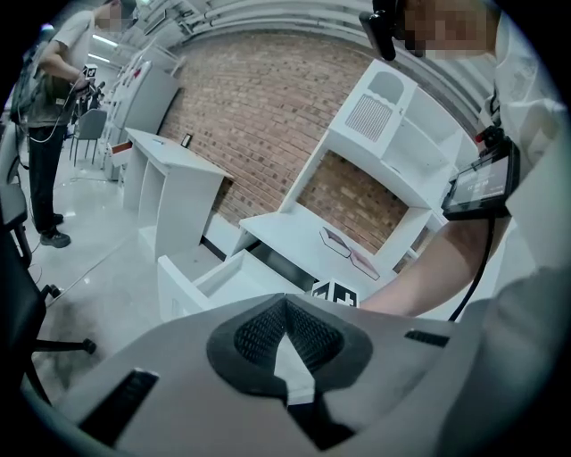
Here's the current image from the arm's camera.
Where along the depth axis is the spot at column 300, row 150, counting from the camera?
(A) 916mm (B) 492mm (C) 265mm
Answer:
A
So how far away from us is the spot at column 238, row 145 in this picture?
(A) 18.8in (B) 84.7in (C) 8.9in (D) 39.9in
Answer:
D
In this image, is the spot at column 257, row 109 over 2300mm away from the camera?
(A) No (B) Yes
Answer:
A
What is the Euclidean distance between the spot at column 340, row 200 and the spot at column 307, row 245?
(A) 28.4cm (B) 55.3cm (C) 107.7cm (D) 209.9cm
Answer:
B
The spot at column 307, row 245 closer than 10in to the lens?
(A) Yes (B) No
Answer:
B
